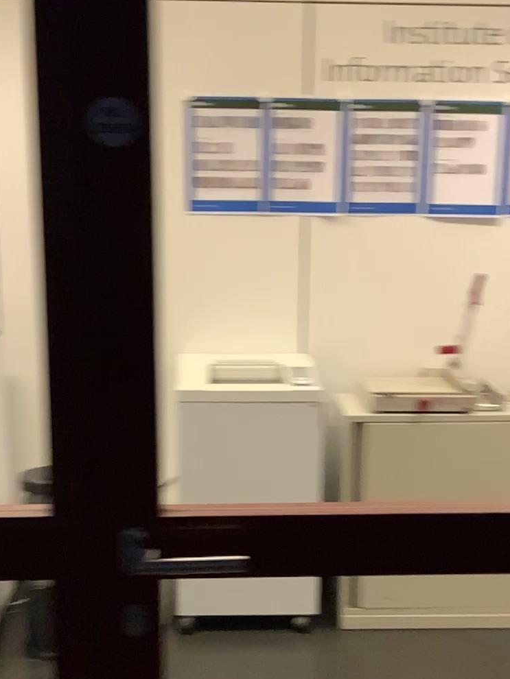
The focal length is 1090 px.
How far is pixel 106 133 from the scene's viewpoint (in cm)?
139

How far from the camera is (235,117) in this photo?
3981 mm

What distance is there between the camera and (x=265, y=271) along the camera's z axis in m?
4.08

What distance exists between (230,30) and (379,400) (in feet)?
4.63

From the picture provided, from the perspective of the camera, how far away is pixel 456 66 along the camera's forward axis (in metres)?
4.02

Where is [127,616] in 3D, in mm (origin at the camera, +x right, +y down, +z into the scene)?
(-177, 384, 1489)

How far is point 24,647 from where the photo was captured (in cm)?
349

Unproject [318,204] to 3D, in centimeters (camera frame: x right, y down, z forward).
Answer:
(23, -49, 405)

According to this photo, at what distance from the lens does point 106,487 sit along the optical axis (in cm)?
145

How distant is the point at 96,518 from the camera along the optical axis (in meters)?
1.46

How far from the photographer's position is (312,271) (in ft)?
13.4

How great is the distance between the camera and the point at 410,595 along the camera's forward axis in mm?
3778

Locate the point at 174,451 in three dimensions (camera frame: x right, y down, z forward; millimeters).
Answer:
(-276, 382, 3687)
